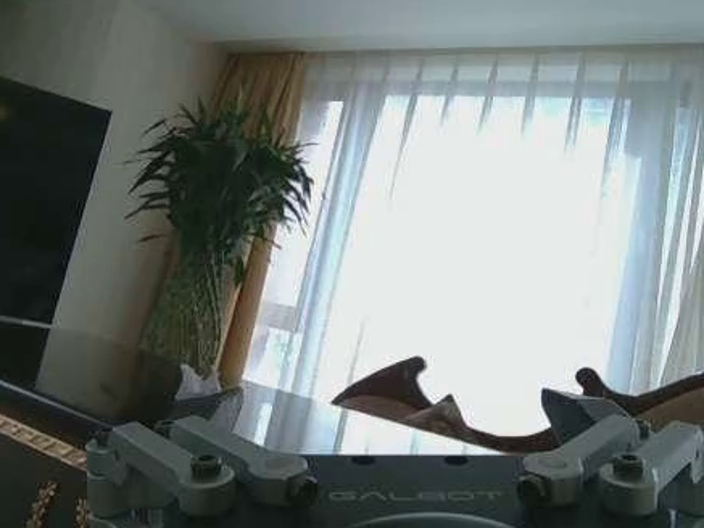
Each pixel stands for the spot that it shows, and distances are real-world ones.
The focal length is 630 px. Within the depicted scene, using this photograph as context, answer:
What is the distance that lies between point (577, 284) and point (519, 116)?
2.603 feet

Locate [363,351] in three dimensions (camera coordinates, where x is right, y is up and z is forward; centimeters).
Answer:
(5.3, -39.8, 286.5)

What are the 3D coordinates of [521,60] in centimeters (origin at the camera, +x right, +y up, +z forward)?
(76.1, 91.7, 280.1)

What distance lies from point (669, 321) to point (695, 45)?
3.665 feet

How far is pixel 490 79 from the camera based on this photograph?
2.850m

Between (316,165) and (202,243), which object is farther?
(316,165)

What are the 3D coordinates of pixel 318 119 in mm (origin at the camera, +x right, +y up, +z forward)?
(-174, 748, 3267)

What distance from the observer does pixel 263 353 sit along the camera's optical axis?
314.5 centimetres

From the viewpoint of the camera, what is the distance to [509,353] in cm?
255.8

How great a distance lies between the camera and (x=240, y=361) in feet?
10.099

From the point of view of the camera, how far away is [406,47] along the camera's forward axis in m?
2.881

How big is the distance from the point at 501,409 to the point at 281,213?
4.002ft

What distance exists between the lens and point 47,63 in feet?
9.768

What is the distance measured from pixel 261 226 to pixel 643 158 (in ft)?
5.083

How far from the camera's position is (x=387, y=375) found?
213.6cm

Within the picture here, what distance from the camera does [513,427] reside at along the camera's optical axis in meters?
2.460

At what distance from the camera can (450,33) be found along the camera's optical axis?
2.642 meters

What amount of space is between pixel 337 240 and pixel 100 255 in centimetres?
112.1

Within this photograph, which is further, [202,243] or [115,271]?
[115,271]

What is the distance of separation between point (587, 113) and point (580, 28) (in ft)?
1.231

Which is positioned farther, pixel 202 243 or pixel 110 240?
pixel 110 240
